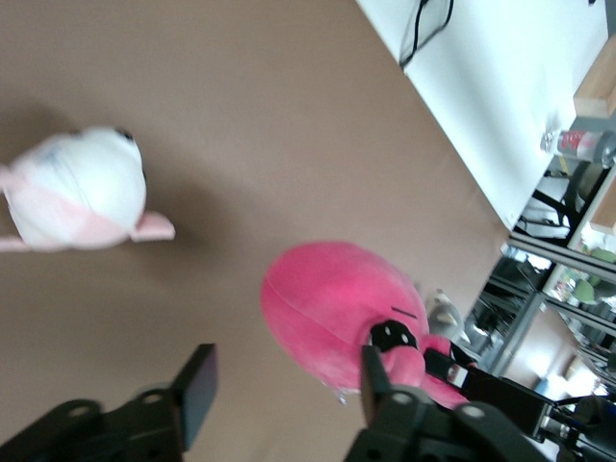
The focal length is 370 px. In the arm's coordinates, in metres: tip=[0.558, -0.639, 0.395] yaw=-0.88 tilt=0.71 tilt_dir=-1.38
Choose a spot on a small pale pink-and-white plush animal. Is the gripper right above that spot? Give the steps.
Small pale pink-and-white plush animal: at (83, 188)
Going straight down, the gripper lands at: (137, 219)
Offset right in the image ≈ -0.039 m
Offset up in the image ≈ 0.041 m
Image right, in the arm's axes = (cos(yaw), sin(yaw)) = (cos(-0.88), sin(-0.88)) = (0.637, -0.771)
Image up, in the arm's axes = (-sin(yaw), cos(yaw)) = (0.771, 0.637)
Move = offset right * image right + offset up * image up = -0.039 * (0.637, -0.771) + 0.041 * (0.771, 0.637) = (0.007, 0.056) m
Target = tip + move = (0.558, -0.639) + (0.007, 0.056) = (0.565, -0.583) m
Length of the move = sqrt(0.007^2 + 0.056^2) = 0.056 m
Lined up (within 0.02 m)? 0.056 >= 0.02, so no
